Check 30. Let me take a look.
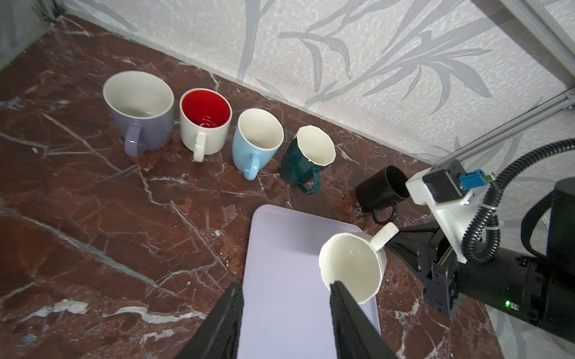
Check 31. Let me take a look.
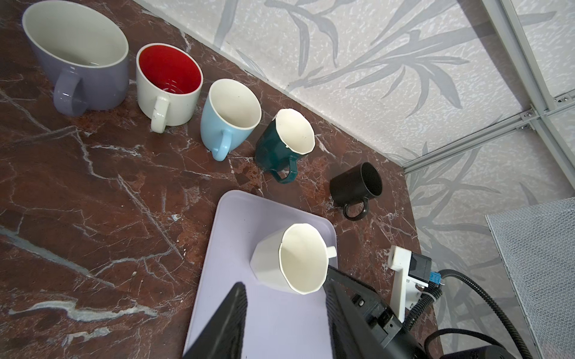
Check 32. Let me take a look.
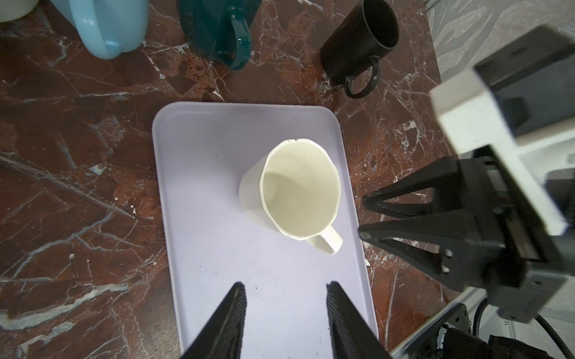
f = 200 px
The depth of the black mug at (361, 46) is 12 in.
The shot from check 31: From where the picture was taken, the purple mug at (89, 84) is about 10 in away.
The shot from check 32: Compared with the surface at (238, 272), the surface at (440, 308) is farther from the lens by 7 in.
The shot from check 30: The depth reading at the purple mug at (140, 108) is 14 in.
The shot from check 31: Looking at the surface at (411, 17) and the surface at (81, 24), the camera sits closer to the surface at (81, 24).
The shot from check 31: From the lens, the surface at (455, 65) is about 20 in away.
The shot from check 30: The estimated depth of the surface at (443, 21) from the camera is 17 in.
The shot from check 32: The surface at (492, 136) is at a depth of 4 in.
